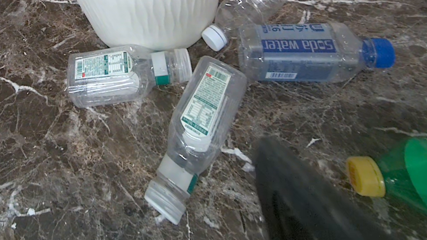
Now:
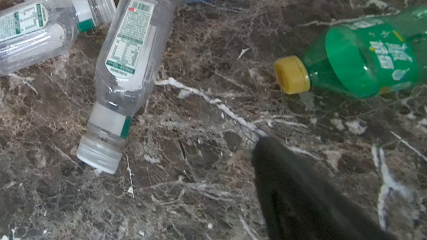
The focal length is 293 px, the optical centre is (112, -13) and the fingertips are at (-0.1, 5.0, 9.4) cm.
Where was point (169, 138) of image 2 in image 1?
[230, 207]
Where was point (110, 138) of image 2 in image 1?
[177, 189]
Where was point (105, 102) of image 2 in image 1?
[174, 155]
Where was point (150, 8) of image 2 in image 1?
[227, 78]
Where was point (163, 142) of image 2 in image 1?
[223, 209]
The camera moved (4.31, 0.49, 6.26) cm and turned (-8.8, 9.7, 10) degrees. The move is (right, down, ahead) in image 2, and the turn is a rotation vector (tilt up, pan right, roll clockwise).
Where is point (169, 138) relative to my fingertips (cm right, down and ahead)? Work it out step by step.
Same point in image 1: (230, 207)
Lens distortion: small
Without the rotation = (230, 207) rotated by (8.8, -9.7, -10) degrees = (195, 118)
Parallax in x = 195 − 169 = 26 px
Pixels from centre = 195 − 112 = 83 px
Depth = (focal length × move right − pixels from centre × move ahead) ÷ parallax = (293 × 4.31 − 83 × 6.26) ÷ 26 = (1262.83 − 519.58) ÷ 26 = 743.25 ÷ 26 = 28.6 cm
Right of the camera ≈ 5.5 cm
Down from the camera ≈ 13.7 cm
From the fingertips = (right, down, depth) − fingertips = (5.5, 13.7, 28.6) − (-0.1, 5.0, 9.4) = (5.6, 8.7, 19.2) cm
Between the fingers? no
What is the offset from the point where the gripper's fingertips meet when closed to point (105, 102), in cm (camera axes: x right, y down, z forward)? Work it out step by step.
Same point in image 1: (174, 155)
Lens distortion: small
Without the rotation = (174, 155) rotated by (8.8, -9.7, -10) degrees = (143, 89)
Parallax in x = 143 − 105 = 38 px
Pixels from centre = 143 − 112 = 31 px
Depth = (focal length × move right − pixels from centre × move ahead) ÷ parallax = (293 × 4.31 − 31 × 6.26) ÷ 38 = (1262.83 − 194.06) ÷ 38 = 1068.77 ÷ 38 = 28.1 cm
Right of the camera ≈ -0.7 cm
Down from the camera ≈ 10.4 cm
From the fingertips = (right, down, depth) − fingertips = (-0.7, 10.4, 28.1) − (-0.1, 5.0, 9.4) = (-0.6, 5.4, 18.7) cm
Between the fingers? no
